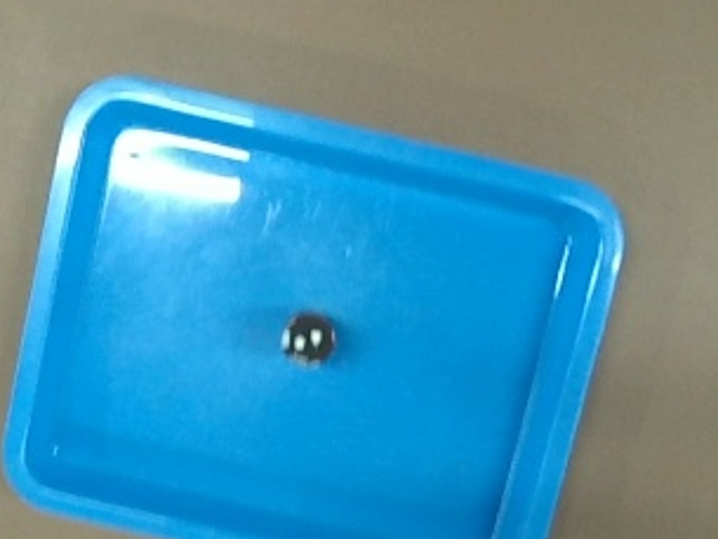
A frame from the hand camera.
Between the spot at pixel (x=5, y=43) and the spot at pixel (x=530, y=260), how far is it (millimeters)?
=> 345 millimeters.
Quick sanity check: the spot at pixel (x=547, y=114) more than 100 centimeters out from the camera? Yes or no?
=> No.
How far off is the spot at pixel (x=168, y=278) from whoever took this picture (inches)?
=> 22.1 inches.
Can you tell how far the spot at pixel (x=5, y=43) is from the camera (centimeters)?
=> 55.3 centimeters.
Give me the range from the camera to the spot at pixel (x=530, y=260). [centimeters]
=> 57.0 centimeters.
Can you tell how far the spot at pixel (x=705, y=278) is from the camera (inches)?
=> 22.7 inches.
